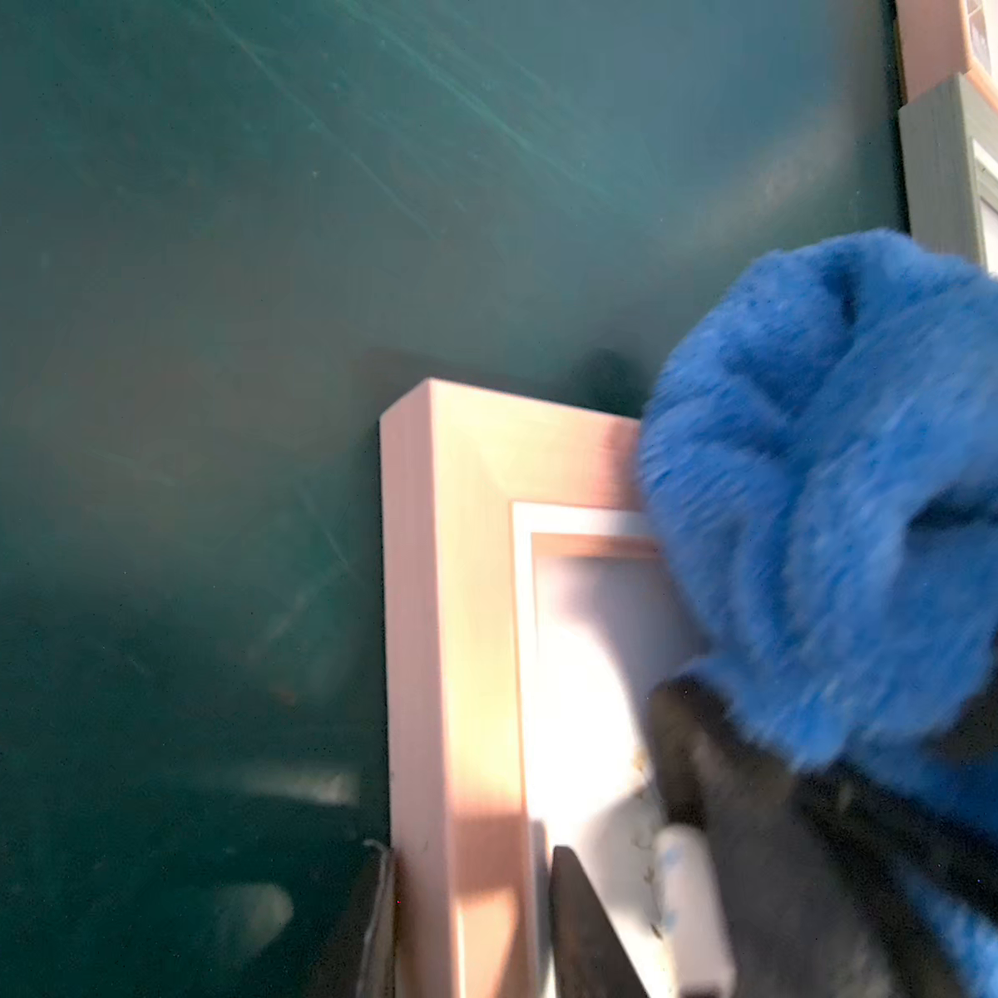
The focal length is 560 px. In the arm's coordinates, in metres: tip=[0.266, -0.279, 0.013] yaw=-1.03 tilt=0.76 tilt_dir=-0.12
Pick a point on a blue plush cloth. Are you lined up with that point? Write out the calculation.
Blue plush cloth: at (860, 472)
Where the gripper would land if it went straight down: (475, 833)
Gap right in the picture ≈ 0.037 m
Gap up in the picture ≈ 0.055 m
Picture right, in the arm's axes = (cos(yaw), sin(yaw)) = (cos(-1.03), sin(-1.03)) = (0.515, -0.857)
Picture up, in the arm's axes = (-sin(yaw), cos(yaw)) = (0.857, 0.515)
Move = gap right × picture right + gap up × picture up = 0.037 × (0.515, -0.857) + 0.055 × (0.857, 0.515) = (0.066, -0.003) m
New position = tip + move = (0.266, -0.279) + (0.066, -0.003) = (0.332, -0.282) m
Distance to move = √(0.066² + (-0.003)²) = 0.066 m
Lined up (within 0.02 m)? 0.066 ≥ 0.02, so no
